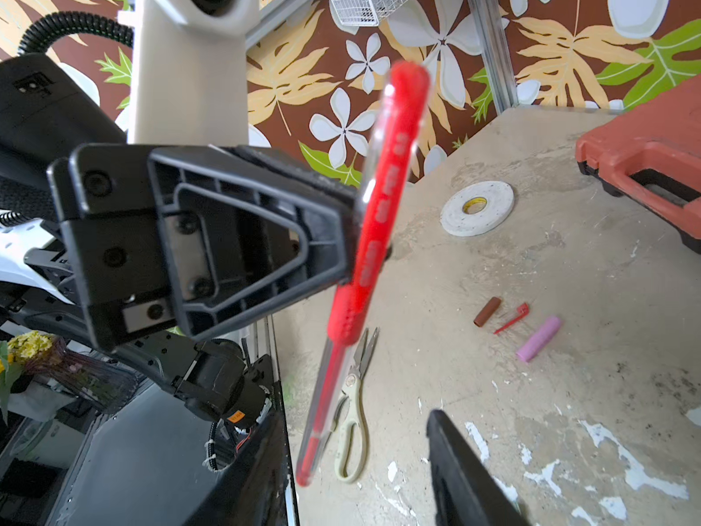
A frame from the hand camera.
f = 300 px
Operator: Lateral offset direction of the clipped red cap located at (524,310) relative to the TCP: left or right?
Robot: right
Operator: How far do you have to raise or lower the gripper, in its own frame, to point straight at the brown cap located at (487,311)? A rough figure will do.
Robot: down by 14 centimeters
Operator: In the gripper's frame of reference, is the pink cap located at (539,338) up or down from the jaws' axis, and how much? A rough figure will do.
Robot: down by 13 centimeters
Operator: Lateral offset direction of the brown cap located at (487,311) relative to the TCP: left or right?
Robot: right
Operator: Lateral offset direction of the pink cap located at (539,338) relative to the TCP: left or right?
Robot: right
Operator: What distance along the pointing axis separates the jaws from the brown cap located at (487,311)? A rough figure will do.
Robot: 25 centimeters
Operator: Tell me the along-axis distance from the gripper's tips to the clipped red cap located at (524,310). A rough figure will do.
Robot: 23 centimeters
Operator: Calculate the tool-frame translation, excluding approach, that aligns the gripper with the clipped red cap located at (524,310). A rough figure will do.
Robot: right by 21 centimeters, then down by 13 centimeters
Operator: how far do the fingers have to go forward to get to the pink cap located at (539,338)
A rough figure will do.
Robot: 19 centimeters
